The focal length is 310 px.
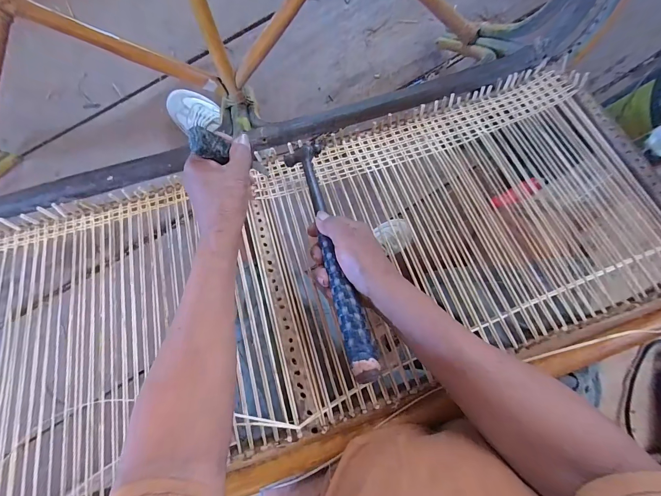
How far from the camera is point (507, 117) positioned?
46.7 cm

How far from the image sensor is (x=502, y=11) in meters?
0.80

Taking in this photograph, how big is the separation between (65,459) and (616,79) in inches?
52.99

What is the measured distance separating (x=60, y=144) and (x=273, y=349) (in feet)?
2.59

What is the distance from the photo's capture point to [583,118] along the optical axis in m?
0.44

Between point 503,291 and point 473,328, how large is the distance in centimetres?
6.0

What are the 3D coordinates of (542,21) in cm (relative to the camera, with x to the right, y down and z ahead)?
(34.4, -36.7, 50.0)

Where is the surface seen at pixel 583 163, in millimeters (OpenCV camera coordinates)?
(345, -115, 421)

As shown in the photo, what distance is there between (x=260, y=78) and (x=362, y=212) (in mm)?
531

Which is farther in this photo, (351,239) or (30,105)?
(30,105)

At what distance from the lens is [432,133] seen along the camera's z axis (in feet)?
1.54

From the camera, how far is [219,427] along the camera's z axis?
0.885ft

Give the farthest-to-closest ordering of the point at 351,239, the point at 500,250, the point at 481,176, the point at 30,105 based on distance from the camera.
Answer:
the point at 30,105
the point at 481,176
the point at 500,250
the point at 351,239

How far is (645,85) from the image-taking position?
0.63m

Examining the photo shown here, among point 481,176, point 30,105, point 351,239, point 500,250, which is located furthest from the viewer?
point 30,105

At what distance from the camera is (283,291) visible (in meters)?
0.39

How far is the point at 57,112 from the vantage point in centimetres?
74.0

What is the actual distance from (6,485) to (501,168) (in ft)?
2.26

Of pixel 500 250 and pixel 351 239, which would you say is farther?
pixel 500 250

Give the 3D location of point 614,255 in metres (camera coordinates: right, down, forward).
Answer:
(0.349, 0.010, 0.379)

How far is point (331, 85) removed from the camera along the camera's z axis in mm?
768

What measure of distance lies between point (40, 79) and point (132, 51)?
15.47 inches
